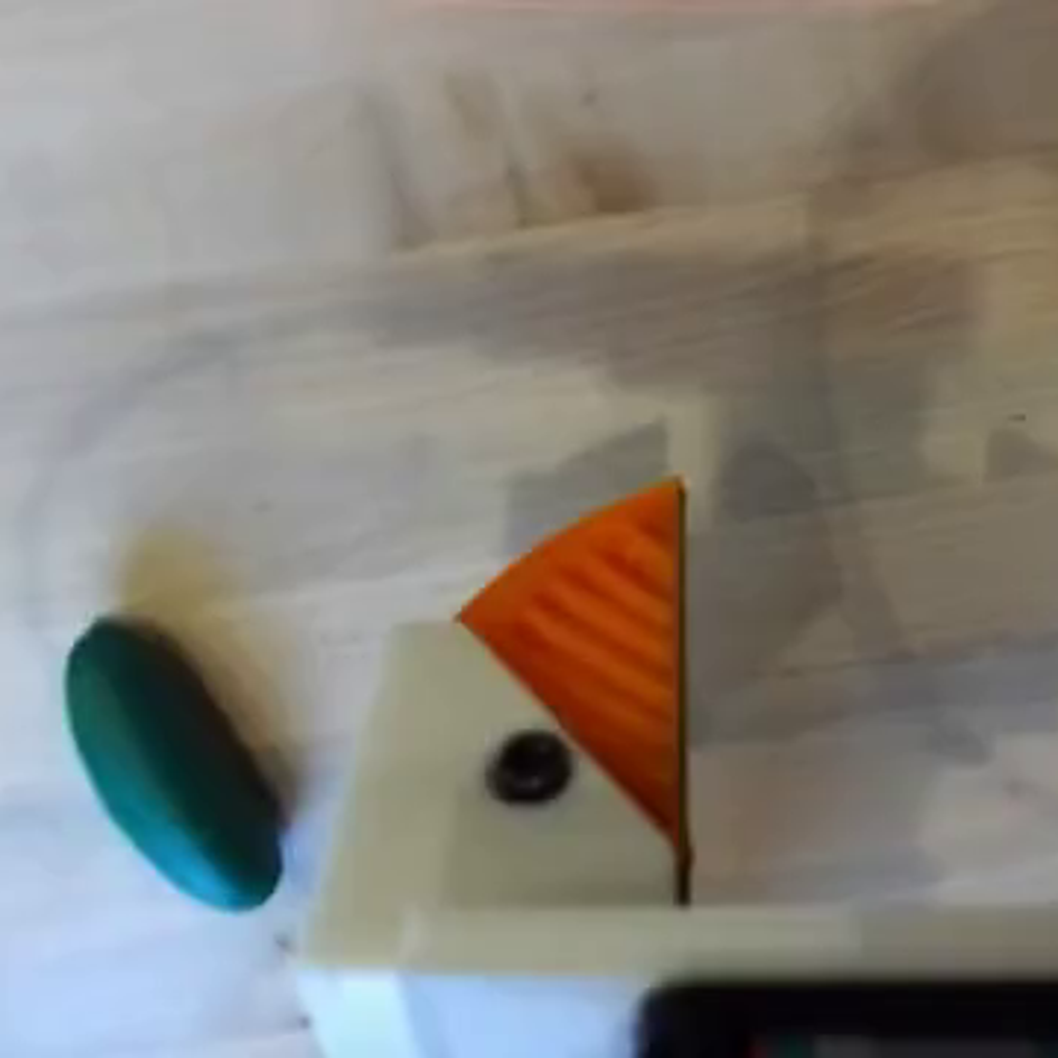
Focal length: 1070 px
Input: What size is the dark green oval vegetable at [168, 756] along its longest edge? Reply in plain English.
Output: 0.089 m, roughly.
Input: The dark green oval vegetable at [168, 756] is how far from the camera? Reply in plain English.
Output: That's 0.291 m.
